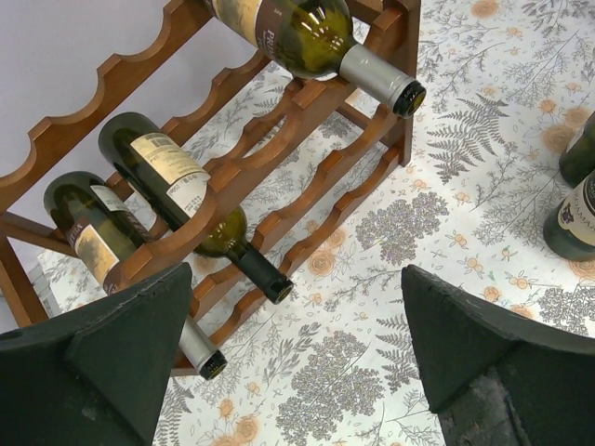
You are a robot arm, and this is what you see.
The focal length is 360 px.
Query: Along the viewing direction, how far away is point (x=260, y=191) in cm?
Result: 58.1 centimetres
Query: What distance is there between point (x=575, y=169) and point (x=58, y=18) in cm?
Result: 65.3 centimetres
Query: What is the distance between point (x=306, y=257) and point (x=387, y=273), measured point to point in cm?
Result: 11.3 centimetres
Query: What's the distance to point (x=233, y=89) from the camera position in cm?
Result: 49.8 centimetres
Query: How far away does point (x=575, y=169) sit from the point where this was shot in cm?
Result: 44.1 centimetres
